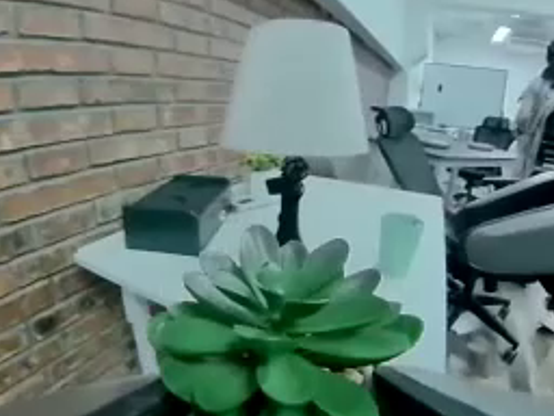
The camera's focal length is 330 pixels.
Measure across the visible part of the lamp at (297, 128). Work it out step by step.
Physical span ≈ 19.0 cm
Opposite edges: (221, 140), (362, 119)
Span in pixels = √((362 − 221)² + (140 − 119)²) = 143 px
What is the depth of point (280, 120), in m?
0.388
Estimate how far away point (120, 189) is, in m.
0.653
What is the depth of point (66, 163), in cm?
52.9
